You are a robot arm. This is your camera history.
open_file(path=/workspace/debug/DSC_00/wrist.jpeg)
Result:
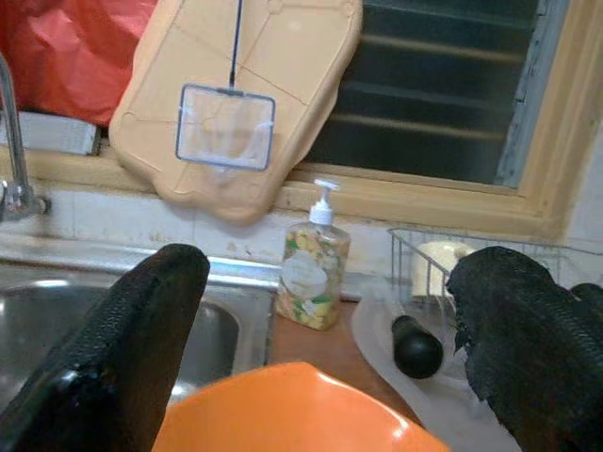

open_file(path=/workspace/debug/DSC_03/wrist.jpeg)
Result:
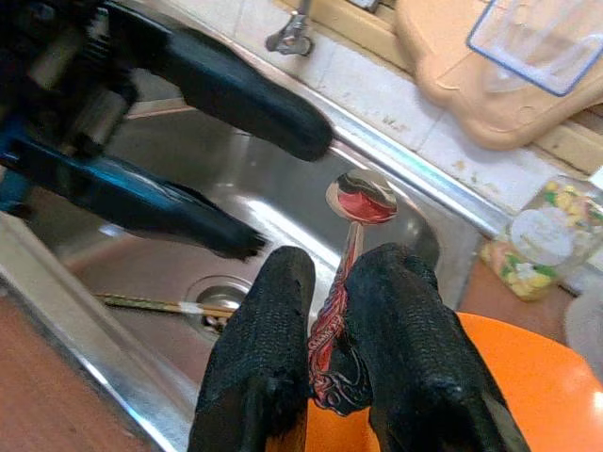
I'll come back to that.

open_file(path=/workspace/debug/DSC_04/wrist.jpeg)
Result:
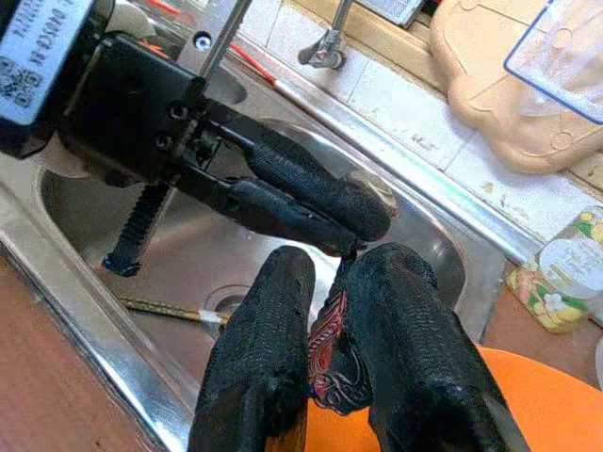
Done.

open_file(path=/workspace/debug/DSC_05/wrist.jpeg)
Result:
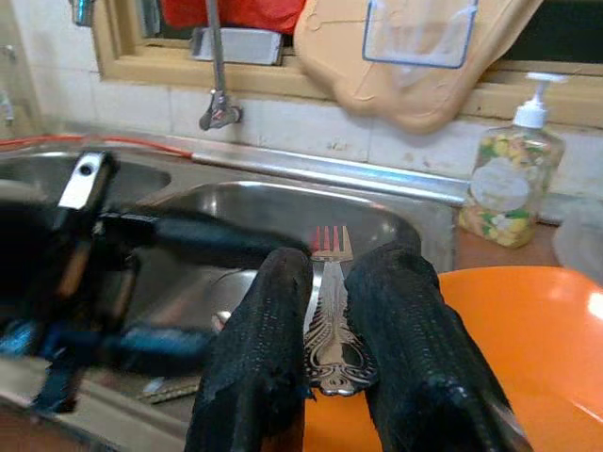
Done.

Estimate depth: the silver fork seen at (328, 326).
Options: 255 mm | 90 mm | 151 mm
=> 90 mm
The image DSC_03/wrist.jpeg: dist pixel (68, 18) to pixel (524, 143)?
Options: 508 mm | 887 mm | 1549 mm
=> 508 mm
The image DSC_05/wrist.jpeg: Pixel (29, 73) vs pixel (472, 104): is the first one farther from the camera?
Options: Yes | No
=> Yes
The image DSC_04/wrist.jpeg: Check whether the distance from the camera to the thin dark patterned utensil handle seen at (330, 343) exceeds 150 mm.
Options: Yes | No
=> No
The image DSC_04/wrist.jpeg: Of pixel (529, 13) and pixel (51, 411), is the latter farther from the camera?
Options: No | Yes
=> No
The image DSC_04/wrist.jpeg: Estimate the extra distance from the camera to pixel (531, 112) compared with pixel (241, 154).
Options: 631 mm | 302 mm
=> 302 mm
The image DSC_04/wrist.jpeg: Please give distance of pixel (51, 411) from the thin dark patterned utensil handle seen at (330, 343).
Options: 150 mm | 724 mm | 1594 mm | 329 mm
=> 150 mm
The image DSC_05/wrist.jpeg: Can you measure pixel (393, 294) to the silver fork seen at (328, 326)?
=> 24 mm
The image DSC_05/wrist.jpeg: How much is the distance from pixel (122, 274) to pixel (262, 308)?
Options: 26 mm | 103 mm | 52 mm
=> 103 mm
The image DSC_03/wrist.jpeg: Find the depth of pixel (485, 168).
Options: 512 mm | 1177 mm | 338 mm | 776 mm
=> 512 mm
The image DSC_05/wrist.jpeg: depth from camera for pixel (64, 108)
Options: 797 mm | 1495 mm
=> 797 mm
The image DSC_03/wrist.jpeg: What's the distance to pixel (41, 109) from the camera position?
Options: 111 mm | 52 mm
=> 111 mm
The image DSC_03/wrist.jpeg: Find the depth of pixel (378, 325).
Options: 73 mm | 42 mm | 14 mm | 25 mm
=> 73 mm
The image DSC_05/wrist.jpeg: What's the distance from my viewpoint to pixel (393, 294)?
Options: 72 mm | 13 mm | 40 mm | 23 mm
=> 72 mm
